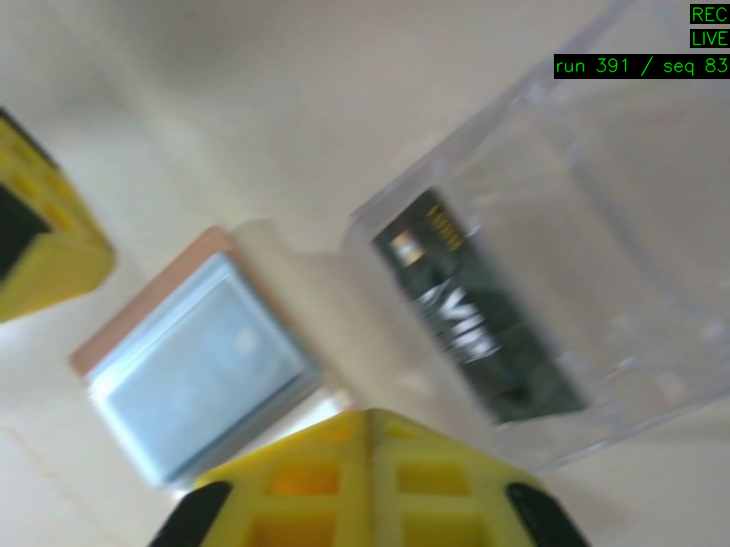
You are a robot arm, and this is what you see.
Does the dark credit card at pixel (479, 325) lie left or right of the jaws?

right

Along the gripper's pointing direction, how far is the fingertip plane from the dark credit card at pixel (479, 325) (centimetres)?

about 6.1 centimeters

